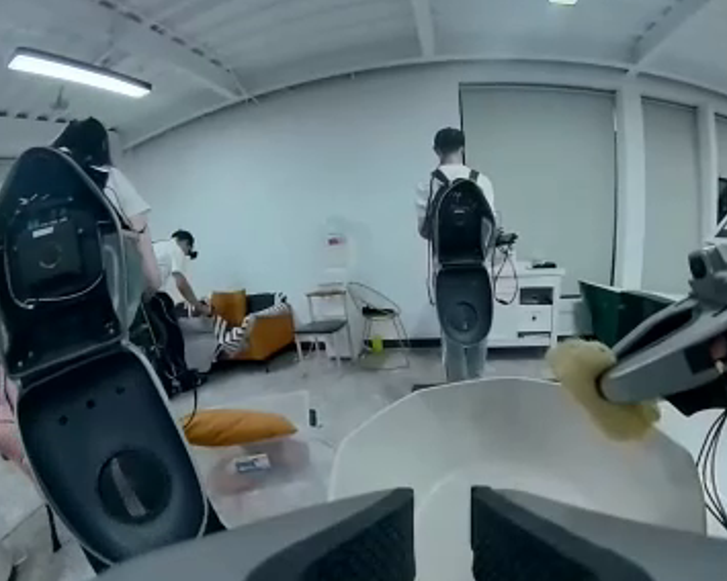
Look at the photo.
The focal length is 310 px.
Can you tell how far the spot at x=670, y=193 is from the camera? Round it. 2.2 meters
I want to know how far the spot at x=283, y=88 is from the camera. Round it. 3.1 meters
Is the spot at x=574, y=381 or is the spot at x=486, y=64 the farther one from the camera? The spot at x=486, y=64
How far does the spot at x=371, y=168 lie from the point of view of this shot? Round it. 3.0 meters
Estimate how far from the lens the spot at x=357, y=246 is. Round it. 3.1 meters
